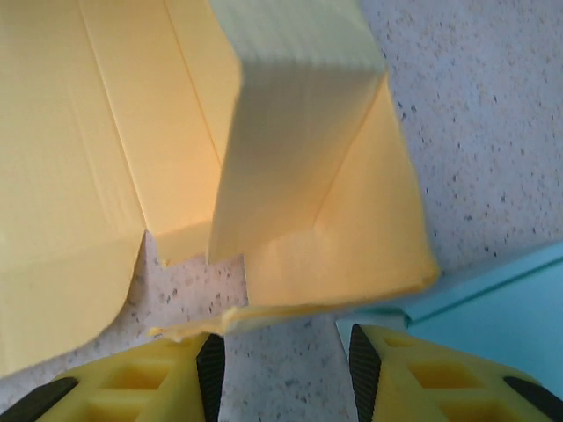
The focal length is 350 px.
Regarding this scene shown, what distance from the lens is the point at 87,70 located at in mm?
154

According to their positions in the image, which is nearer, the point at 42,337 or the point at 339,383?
the point at 42,337

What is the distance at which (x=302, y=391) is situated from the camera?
0.149 meters

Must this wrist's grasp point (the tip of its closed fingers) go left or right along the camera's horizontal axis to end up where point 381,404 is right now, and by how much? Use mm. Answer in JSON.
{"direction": "right", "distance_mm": 18}

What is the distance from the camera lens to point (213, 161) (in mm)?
161

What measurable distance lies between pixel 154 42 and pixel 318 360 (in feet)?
0.553

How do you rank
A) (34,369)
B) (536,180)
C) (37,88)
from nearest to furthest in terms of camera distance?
(34,369), (37,88), (536,180)

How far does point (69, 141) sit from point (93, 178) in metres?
0.019

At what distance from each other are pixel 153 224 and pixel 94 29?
0.097m

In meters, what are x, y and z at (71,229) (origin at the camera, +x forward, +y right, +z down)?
(0.137, -0.085, 0.006)

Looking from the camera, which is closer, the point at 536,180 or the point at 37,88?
the point at 37,88

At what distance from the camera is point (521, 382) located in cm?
6.1

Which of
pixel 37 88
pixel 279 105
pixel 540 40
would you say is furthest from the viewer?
pixel 540 40

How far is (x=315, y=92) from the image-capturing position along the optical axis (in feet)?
0.226

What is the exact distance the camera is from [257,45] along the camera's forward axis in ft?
0.197

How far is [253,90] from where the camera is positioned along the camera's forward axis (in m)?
0.063

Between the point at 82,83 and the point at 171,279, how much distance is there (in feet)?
0.313

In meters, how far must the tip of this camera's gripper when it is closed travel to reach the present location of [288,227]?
0.034

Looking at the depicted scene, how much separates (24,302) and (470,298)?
6.72 inches

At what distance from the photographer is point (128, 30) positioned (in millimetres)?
163

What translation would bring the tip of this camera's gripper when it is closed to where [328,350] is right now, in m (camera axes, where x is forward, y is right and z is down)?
(0.063, 0.019, 0.027)

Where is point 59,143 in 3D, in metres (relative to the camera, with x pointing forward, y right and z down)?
(0.143, -0.094, -0.030)

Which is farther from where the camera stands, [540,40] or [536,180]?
[540,40]

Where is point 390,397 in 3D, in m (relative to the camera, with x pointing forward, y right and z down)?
(0.062, 0.020, 0.034)

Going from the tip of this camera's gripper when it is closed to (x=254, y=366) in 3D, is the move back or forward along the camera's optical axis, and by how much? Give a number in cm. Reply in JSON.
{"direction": "forward", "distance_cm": 5.2}

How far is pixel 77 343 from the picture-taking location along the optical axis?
0.129 meters

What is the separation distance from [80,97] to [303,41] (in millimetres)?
128
